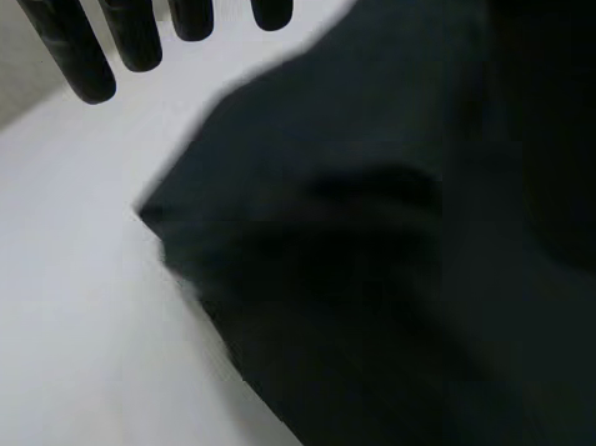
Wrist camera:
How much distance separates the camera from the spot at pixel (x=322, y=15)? 48.5 centimeters
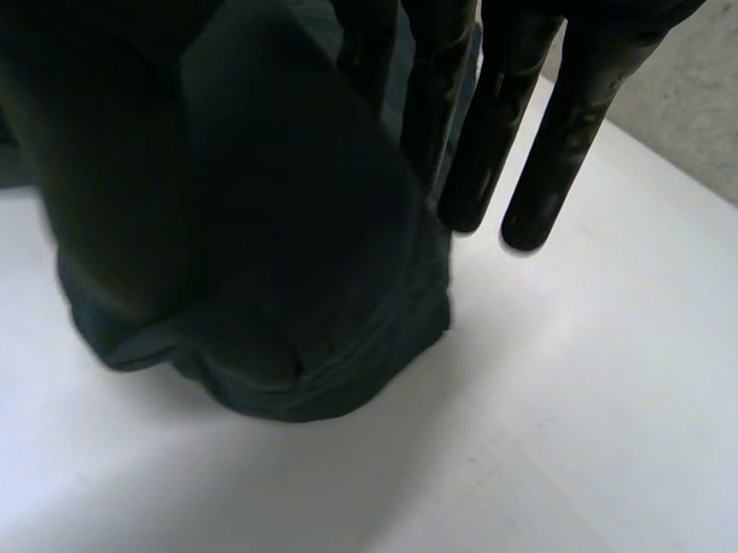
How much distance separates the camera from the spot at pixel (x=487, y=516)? 15.1 centimeters
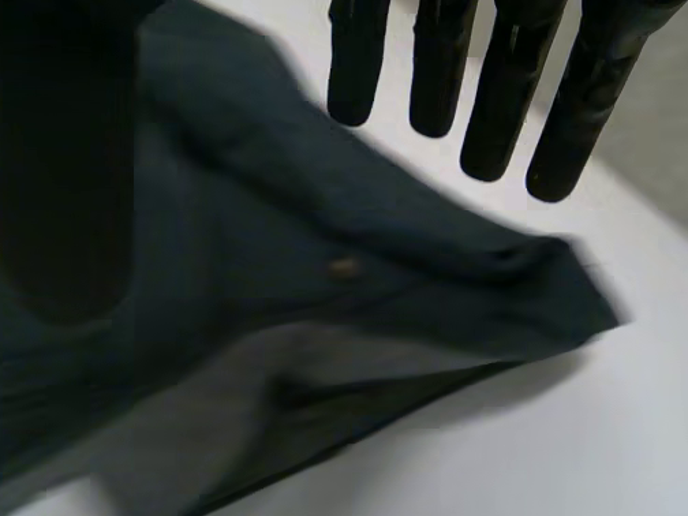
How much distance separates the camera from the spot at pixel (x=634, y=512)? 27.4 centimeters
